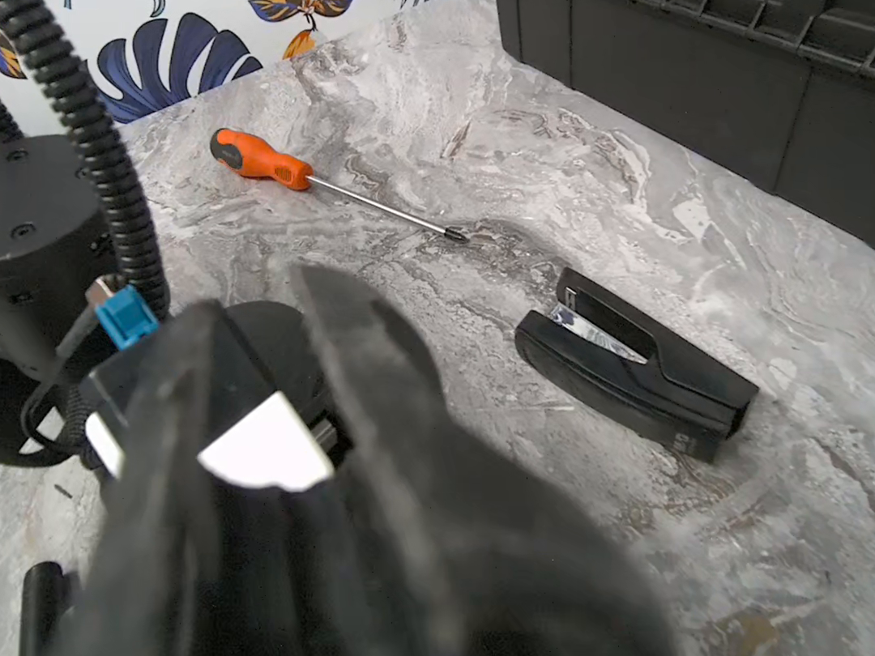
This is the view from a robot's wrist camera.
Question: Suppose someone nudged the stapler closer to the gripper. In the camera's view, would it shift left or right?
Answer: left

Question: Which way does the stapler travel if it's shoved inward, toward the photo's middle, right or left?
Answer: left

